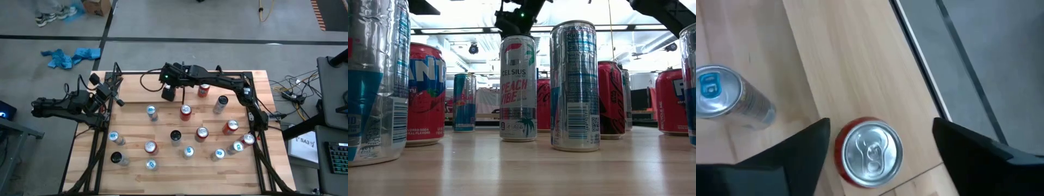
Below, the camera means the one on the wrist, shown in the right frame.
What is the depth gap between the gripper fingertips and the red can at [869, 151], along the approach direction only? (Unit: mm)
26
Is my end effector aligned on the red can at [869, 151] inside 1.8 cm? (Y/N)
N
